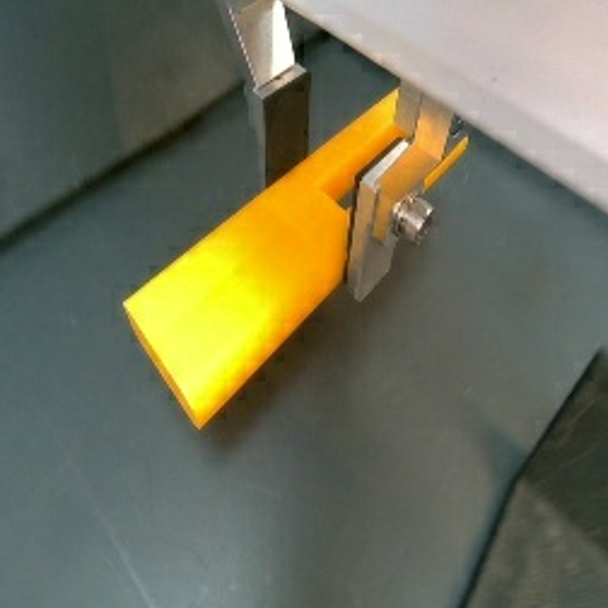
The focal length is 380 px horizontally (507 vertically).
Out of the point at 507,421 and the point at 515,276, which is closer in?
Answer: point at 507,421
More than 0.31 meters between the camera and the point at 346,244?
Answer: no
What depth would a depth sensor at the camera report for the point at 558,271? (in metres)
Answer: 0.182
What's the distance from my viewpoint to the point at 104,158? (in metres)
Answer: 0.190
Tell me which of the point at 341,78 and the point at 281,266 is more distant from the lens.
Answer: point at 341,78
